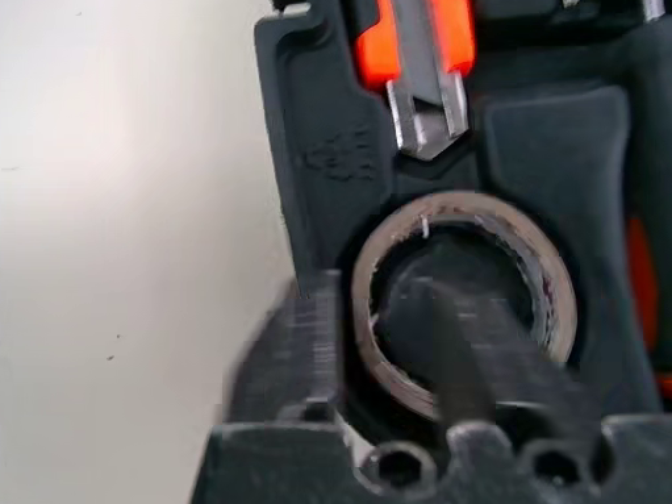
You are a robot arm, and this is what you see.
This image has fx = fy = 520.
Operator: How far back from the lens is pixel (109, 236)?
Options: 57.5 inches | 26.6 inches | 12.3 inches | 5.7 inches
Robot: 5.7 inches
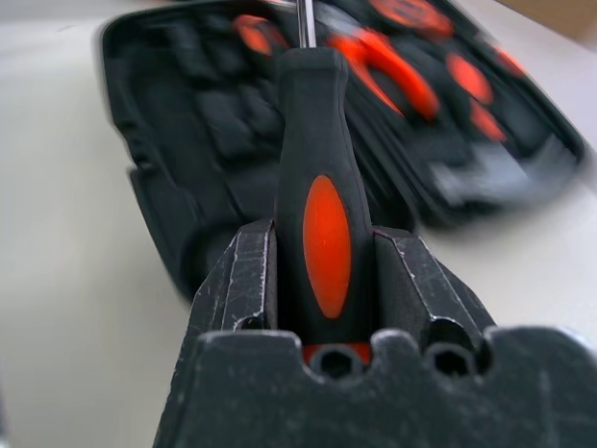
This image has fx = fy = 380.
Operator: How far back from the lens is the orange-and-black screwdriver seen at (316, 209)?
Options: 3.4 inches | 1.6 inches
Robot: 3.4 inches
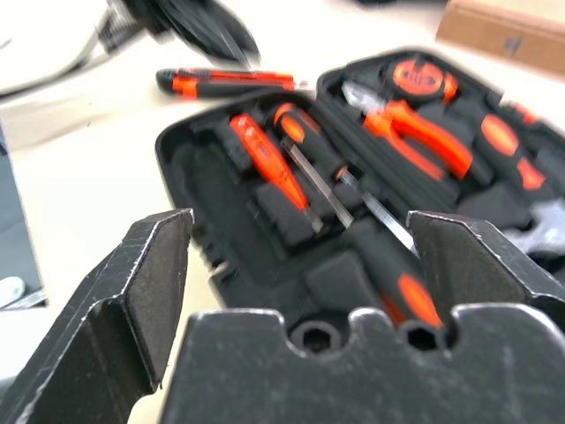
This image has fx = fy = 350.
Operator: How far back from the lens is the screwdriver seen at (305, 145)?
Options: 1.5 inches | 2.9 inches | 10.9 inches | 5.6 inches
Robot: 10.9 inches
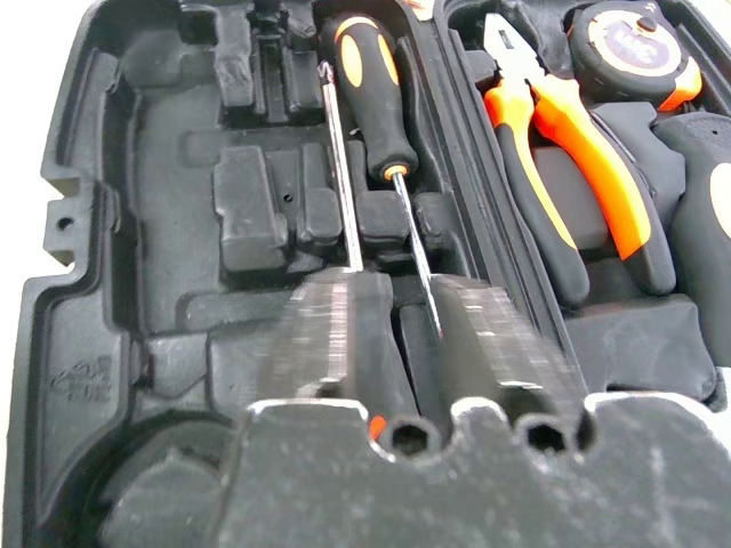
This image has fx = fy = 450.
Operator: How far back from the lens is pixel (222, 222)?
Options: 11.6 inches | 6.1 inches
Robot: 6.1 inches
